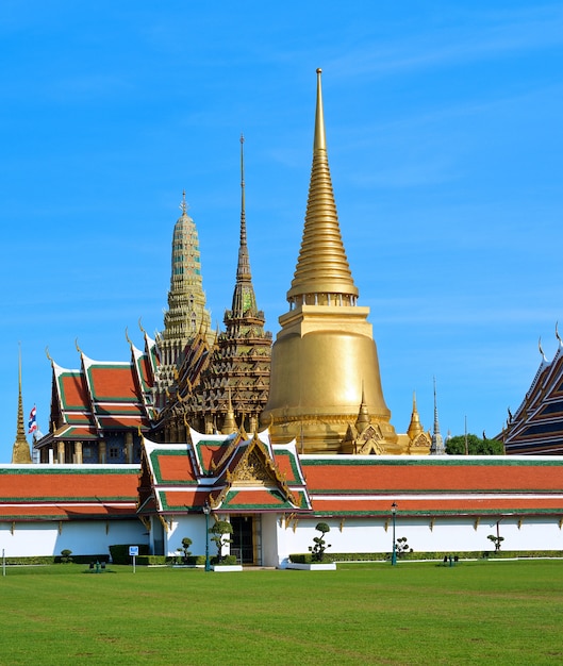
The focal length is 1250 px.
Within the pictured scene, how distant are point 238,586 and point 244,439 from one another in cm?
1439

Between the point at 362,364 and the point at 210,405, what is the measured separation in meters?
19.6

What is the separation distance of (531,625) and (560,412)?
51263 mm

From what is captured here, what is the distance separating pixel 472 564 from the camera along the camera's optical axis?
127 ft

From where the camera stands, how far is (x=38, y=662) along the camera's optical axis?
14.5m

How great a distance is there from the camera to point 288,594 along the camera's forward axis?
2488 centimetres

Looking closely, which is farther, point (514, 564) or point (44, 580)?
point (514, 564)

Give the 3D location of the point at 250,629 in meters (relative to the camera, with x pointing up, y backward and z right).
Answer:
(-4.15, -17.58, -0.43)

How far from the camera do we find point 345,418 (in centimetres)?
5853

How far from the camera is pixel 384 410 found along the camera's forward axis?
6012 centimetres

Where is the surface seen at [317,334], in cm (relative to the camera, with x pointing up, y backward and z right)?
(-8, -6028, 174)

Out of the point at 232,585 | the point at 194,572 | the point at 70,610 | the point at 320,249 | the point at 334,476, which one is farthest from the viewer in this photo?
the point at 320,249

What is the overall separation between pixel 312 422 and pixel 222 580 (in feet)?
92.0

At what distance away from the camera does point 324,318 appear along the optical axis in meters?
60.8

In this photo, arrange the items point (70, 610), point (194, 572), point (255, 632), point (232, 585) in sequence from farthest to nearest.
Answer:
point (194, 572), point (232, 585), point (70, 610), point (255, 632)

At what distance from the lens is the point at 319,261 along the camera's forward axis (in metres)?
61.2

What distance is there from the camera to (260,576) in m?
33.7

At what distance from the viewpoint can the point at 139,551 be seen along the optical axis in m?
43.2

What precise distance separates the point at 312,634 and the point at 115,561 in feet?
88.1

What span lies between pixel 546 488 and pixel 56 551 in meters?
18.1

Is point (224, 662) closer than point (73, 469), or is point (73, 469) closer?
point (224, 662)

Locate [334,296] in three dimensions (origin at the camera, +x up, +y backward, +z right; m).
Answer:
(1.79, -61.28, 2.60)

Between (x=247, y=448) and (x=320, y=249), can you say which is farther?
(x=320, y=249)
